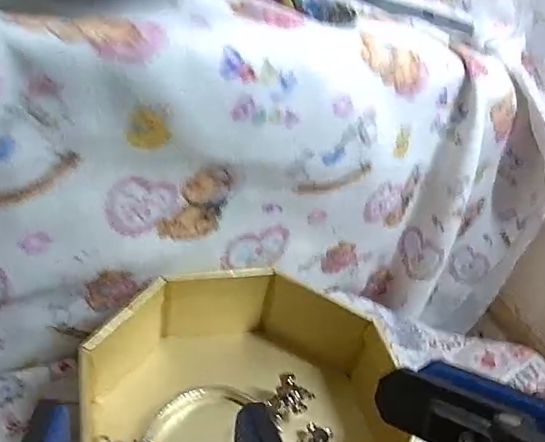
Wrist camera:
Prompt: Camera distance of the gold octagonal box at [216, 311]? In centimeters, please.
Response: 22.4 centimeters

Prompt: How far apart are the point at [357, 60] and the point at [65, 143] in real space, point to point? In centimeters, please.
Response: 11.6 centimeters

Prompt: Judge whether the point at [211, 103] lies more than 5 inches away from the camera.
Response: Yes

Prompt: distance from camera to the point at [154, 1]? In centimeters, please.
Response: 15.8 centimeters

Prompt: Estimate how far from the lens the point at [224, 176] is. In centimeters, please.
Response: 19.5 centimeters

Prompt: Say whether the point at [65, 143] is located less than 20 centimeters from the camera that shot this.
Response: Yes

